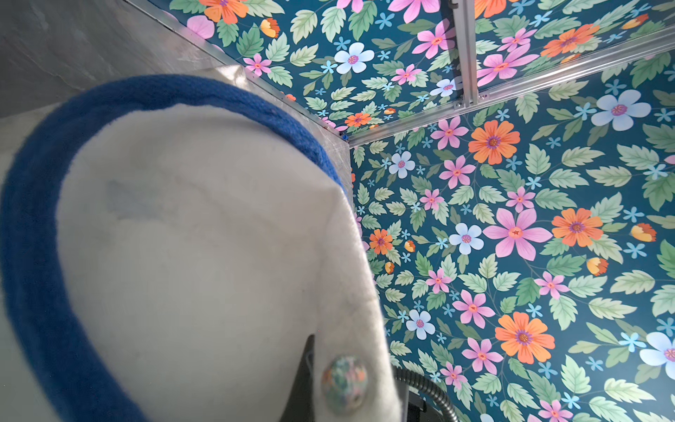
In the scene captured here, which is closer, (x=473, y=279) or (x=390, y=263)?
(x=473, y=279)

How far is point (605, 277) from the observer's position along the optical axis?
1.822ft

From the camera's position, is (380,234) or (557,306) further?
(380,234)

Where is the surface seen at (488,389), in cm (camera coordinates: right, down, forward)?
(47.0, 47.8, 67.9)

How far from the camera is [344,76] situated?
0.582 m

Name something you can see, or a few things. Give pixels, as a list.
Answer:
- blue handle (37,237)

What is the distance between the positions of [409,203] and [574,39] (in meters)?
0.511

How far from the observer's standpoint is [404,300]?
2.701 feet

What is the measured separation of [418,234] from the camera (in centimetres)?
79.9

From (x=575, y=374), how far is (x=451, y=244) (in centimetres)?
39.1

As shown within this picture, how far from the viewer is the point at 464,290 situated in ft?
2.354

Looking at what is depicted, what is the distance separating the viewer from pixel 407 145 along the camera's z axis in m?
0.823

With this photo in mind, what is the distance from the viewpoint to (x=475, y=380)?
696 mm

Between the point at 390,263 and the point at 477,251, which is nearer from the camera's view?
the point at 477,251

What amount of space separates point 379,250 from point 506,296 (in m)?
0.390

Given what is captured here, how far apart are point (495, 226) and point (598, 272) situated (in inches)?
8.75

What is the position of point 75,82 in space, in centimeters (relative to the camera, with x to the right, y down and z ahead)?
(-29.7, -14.6, 27.8)

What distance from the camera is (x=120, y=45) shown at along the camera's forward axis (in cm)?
32.0
